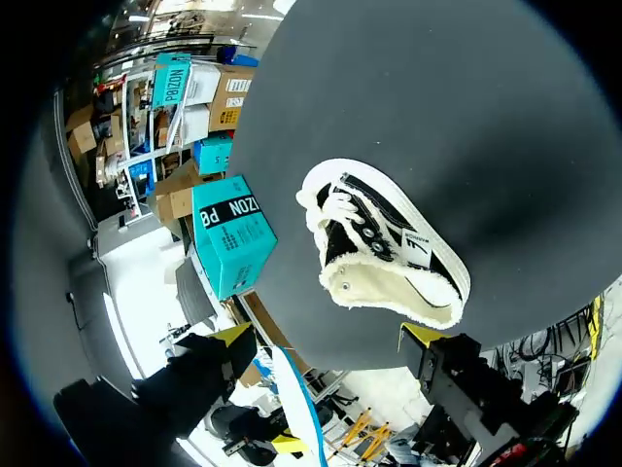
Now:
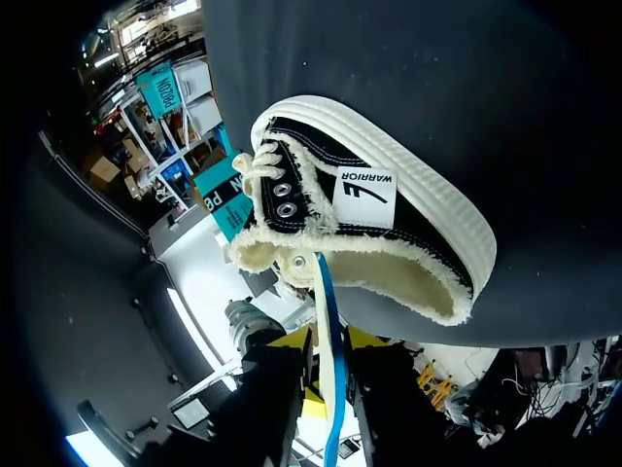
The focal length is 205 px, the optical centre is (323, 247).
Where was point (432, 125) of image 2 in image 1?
[451, 215]
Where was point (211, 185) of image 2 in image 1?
[210, 200]
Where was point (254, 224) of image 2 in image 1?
[358, 250]
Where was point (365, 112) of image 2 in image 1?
[411, 194]
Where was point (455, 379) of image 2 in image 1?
[392, 425]
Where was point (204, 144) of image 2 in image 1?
[177, 154]
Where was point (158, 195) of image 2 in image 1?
[119, 189]
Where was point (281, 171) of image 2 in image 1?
[362, 219]
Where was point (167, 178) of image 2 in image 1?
[132, 175]
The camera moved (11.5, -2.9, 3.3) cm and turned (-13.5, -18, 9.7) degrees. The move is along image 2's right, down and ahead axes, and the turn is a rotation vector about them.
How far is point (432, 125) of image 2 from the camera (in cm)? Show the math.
Match in image 1: (451, 215)
Lens distortion: too large to triangulate
Depth by eye ≈ 9.1 cm
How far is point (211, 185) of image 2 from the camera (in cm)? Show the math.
Match in image 1: (210, 200)
Lens distortion: too large to triangulate
Depth by eye ≈ 42.0 cm
